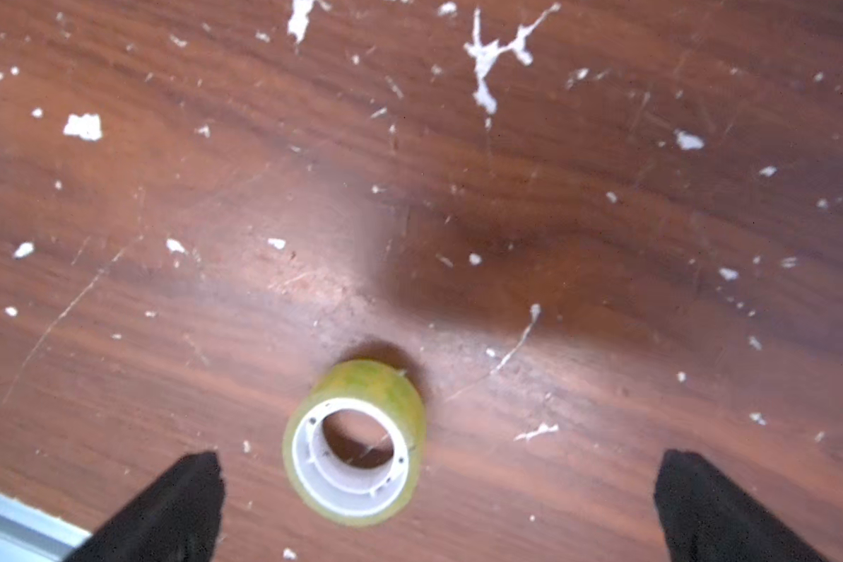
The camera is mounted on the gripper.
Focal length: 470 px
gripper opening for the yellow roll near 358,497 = 4.1 cm
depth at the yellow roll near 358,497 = 14.9 cm
